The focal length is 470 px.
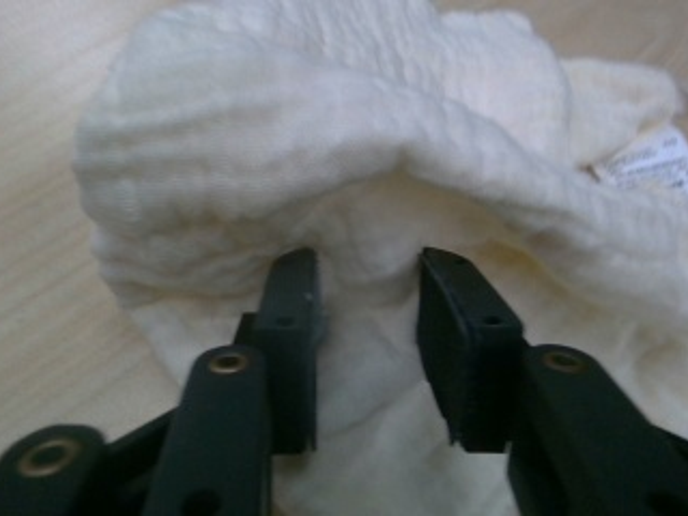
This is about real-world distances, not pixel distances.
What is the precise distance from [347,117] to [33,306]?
0.093 m

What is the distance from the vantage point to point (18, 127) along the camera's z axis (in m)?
0.139

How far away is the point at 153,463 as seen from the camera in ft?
0.214

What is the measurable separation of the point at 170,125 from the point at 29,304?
0.230 ft

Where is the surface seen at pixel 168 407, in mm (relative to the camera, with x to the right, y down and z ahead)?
(-40, 34, 104)

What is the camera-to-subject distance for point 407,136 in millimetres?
90

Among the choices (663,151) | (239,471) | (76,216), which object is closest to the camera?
(239,471)

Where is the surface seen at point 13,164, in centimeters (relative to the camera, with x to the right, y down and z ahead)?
(-9.8, -2.8, 13.3)

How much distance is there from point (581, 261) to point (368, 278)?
4.8 cm

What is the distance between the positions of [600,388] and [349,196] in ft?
0.182

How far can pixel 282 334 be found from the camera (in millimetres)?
75

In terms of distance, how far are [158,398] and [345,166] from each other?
68 millimetres

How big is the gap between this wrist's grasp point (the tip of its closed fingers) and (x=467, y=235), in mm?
31

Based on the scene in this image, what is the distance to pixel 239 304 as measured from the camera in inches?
3.86

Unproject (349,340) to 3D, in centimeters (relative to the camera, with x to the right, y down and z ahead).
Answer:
(0.1, 1.9, 10.7)

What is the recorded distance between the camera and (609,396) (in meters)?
0.064

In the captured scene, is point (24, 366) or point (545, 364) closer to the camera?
point (545, 364)

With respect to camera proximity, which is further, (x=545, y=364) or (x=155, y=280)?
(x=155, y=280)

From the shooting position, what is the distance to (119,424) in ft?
0.343

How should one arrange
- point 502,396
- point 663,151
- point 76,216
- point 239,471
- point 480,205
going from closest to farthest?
point 239,471, point 502,396, point 480,205, point 76,216, point 663,151

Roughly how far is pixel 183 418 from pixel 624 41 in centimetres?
22.5

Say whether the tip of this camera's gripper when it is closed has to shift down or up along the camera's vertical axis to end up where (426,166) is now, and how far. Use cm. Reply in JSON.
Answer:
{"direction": "up", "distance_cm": 2.6}

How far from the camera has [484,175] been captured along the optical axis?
9.5 cm

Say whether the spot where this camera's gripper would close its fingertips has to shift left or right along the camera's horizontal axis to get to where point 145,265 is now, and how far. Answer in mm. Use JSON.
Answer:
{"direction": "left", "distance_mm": 44}

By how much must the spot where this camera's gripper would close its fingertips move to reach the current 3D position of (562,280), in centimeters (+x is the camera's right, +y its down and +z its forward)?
(4.9, -0.2, 0.3)

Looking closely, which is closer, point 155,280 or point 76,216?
point 155,280

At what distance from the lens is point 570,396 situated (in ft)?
0.211
